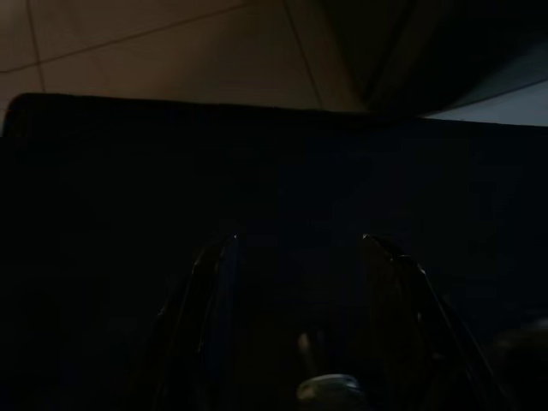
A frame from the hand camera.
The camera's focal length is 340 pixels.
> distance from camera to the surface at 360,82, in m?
0.768 m.
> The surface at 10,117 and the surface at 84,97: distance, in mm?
179 mm.
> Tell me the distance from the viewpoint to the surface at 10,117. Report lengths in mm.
804 mm.
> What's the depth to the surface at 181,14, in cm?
85.3 cm.
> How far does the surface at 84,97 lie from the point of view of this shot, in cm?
81.1 cm.
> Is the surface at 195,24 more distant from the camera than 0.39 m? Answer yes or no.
Yes.
